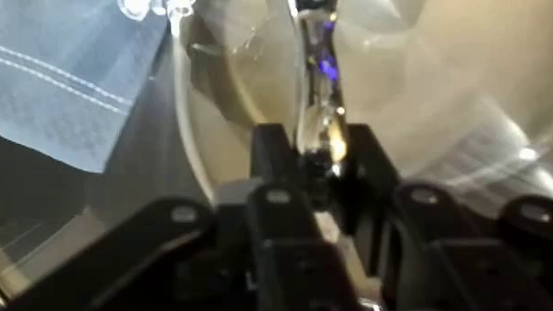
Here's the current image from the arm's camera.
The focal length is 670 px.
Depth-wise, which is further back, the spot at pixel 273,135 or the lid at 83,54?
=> the lid at 83,54
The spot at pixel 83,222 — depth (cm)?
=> 48.5 centimeters
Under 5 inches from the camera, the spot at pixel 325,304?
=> yes
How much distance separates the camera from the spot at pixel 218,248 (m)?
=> 0.122 meters
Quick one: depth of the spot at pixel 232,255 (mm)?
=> 122 millimeters
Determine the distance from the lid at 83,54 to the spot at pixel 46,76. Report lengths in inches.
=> 1.2 inches
